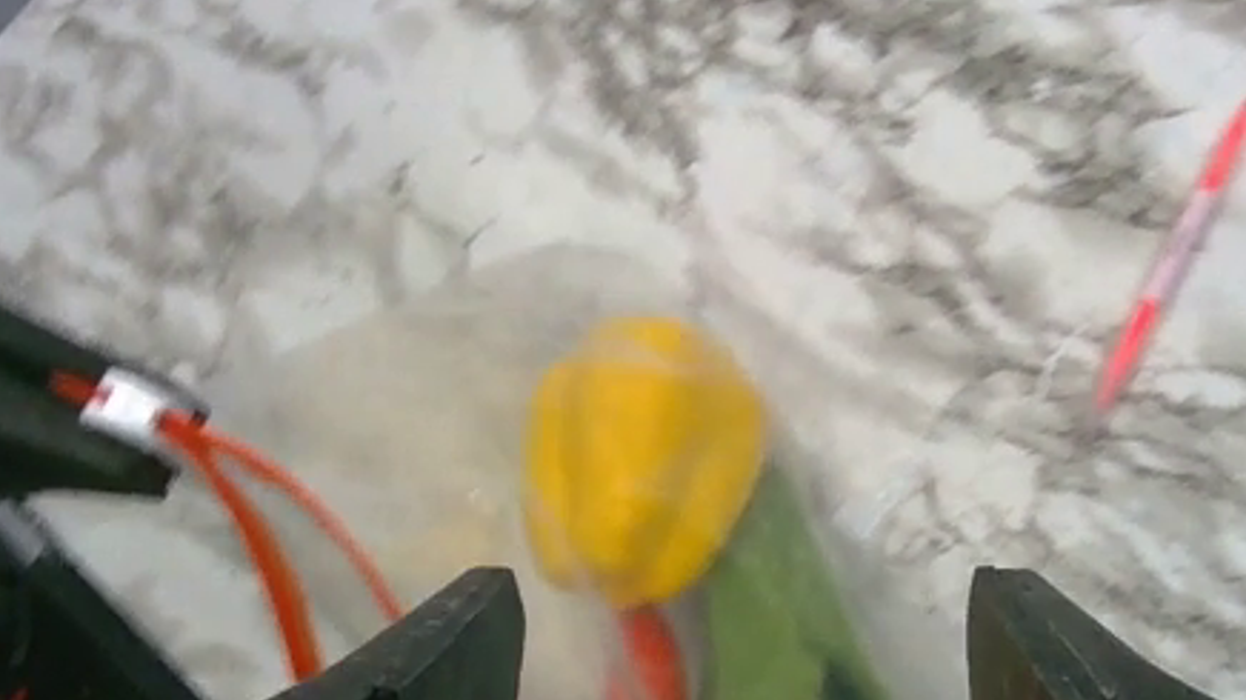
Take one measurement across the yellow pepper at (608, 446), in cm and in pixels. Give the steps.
Physical size ≈ 7.5 cm
Edges: (532, 416), (744, 502)
Size in pixels = √((744 − 532)² + (502 − 416)²) = 229 px
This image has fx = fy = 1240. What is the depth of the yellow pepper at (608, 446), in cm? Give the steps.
Depth = focal length × physical size / size in pixels = 1240 × 7.5 / 229 = 40.6 cm
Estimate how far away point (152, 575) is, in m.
0.52
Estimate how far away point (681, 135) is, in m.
0.52
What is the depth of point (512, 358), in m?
0.51
